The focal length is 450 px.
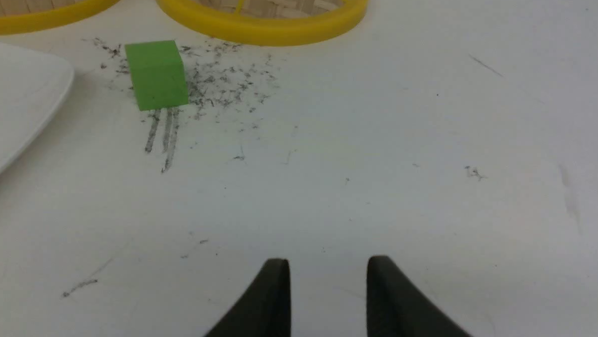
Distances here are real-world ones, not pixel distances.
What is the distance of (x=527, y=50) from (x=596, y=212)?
204 millimetres

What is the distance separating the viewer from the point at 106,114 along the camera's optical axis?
323 millimetres

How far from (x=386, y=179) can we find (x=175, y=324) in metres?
0.156

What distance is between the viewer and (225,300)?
0.750ft

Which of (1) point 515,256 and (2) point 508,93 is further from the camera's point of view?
(2) point 508,93

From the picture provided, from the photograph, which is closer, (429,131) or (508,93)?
(429,131)

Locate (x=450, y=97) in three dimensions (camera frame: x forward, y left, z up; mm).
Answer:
(371, -124, 58)

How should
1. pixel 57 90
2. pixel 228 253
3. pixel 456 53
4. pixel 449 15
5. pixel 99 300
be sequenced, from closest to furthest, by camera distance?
pixel 99 300, pixel 228 253, pixel 57 90, pixel 456 53, pixel 449 15

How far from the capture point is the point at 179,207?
0.880 ft

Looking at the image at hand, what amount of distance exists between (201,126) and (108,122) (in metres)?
0.062

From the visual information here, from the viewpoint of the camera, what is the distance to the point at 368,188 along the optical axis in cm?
29.1

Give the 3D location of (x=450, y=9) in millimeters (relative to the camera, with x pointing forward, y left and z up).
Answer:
(487, -162, 170)

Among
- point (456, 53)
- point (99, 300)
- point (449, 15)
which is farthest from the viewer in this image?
point (449, 15)

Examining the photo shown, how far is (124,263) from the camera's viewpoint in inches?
9.42

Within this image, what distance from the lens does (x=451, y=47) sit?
1.409 ft

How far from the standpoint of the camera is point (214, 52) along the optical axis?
39.2 cm

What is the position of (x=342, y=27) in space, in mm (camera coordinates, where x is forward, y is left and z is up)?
(425, -40, 131)

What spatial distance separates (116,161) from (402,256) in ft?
0.608

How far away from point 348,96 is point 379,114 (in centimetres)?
3.1

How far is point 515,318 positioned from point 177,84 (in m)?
0.257

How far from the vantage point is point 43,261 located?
0.237 metres

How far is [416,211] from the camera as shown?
28.0 cm

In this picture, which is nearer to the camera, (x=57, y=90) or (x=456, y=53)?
(x=57, y=90)
